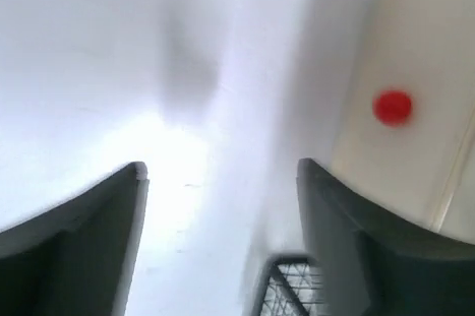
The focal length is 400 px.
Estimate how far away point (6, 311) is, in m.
0.06
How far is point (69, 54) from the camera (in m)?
0.20
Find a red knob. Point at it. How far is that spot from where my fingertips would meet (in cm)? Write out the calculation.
Where the fingertips would meet: at (221, 169), depth ≈ 14.9 cm
Red knob: at (393, 105), depth ≈ 21.9 cm
Ahead = object depth - fingertip depth = 21.9 - 14.9 = 7.0 cm
Right of the fingertips ≈ 9.1 cm
Down from the fingertips ≈ -2.6 cm
Straight-line distance = sqrt(ahead^2 + right^2 + down^2) = sqrt(7.0^2 + 9.1^2 + (-2.6)^2) = 11.8 cm
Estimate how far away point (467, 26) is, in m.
0.18
